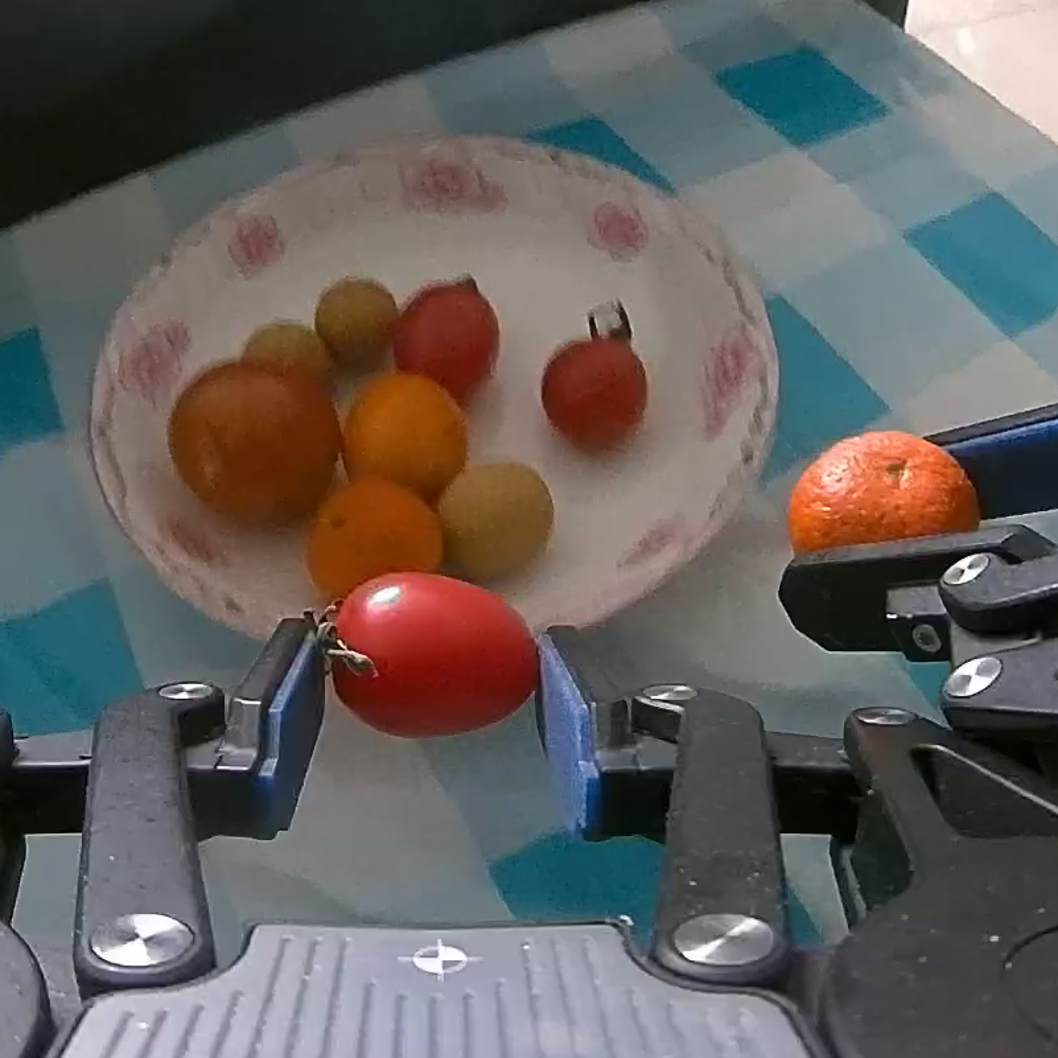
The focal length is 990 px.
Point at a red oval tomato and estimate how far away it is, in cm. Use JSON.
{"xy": [452, 658], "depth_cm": 14.1}
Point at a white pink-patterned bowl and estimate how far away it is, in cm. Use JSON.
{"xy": [555, 234], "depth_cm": 30.9}
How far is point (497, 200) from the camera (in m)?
0.315
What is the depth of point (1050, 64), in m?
0.944
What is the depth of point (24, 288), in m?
0.338
